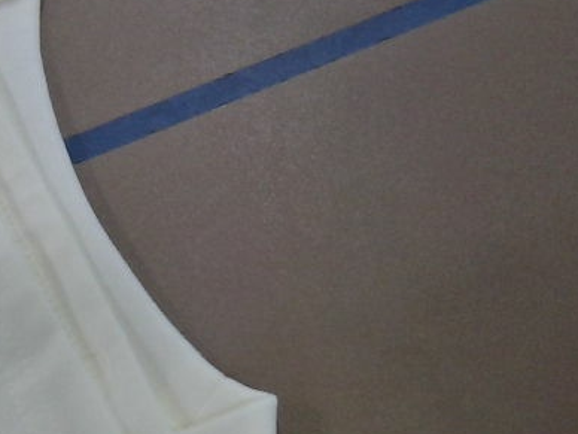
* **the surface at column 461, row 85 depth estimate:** 0.216 meters.
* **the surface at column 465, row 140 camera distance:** 0.207 meters.
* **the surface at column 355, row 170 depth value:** 0.202 meters.
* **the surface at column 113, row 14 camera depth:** 0.229 meters.
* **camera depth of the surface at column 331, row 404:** 0.172 meters.
